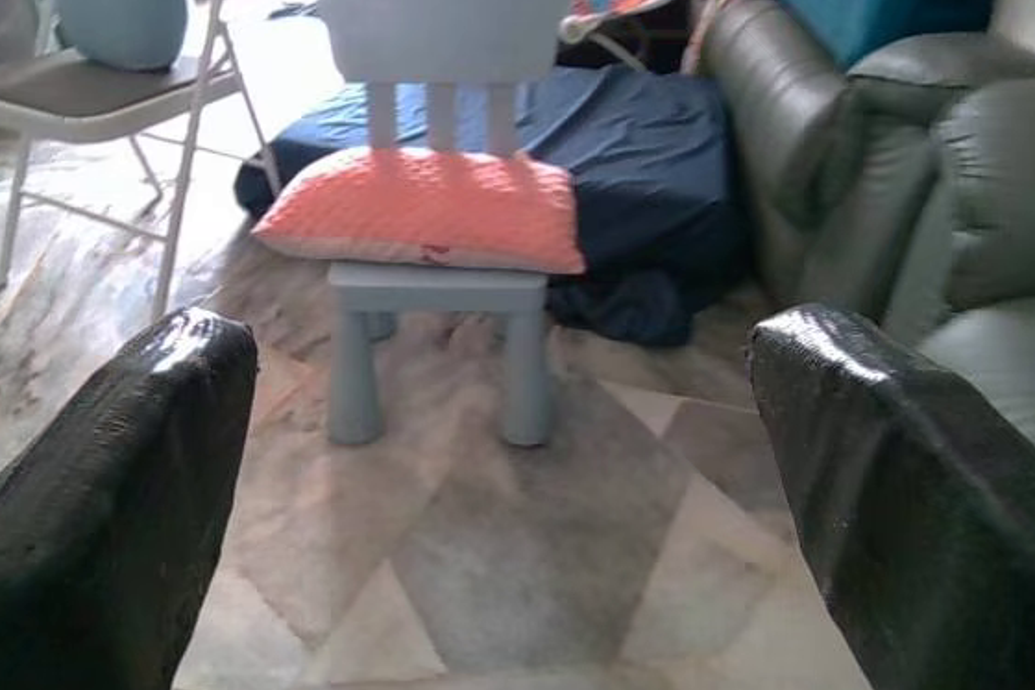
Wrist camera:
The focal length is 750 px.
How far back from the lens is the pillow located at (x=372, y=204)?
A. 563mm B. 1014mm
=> B
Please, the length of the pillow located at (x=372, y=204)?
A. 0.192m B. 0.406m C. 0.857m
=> B
